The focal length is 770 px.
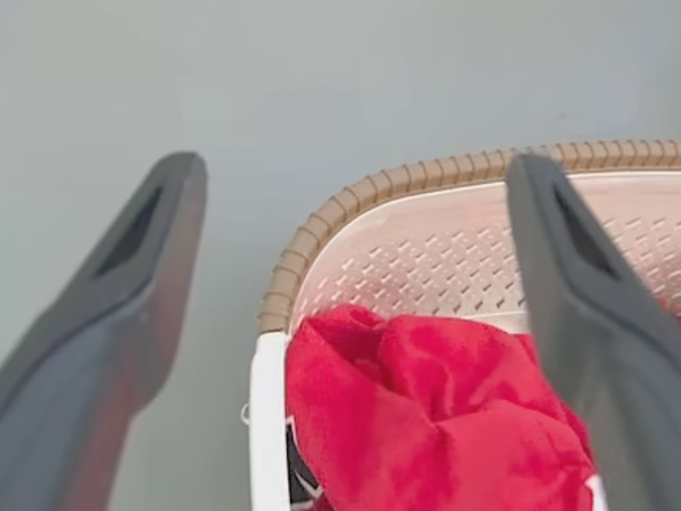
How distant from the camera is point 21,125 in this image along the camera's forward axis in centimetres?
39.4

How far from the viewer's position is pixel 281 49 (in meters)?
0.45

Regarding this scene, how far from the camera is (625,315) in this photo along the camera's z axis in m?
0.08

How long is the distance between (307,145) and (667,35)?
0.28 m

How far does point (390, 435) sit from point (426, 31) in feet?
0.94

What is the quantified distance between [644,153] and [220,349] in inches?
8.37

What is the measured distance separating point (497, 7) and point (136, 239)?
459 mm

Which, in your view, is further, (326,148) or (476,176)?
(326,148)

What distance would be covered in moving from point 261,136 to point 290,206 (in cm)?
4.5

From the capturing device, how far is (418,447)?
0.28 meters

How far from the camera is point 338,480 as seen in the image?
0.909ft

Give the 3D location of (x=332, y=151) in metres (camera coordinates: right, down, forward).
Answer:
(-0.004, -0.059, 0.431)

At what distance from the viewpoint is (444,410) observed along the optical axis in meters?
0.30

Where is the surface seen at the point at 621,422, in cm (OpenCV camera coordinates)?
(2.6, 1.5, 7.4)

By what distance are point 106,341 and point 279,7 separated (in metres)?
0.41

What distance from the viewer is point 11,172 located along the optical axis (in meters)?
0.39

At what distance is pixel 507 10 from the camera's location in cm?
50.1

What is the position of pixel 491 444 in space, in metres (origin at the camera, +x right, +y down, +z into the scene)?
(0.055, 0.067, 0.290)

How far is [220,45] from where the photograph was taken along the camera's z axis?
0.44 metres
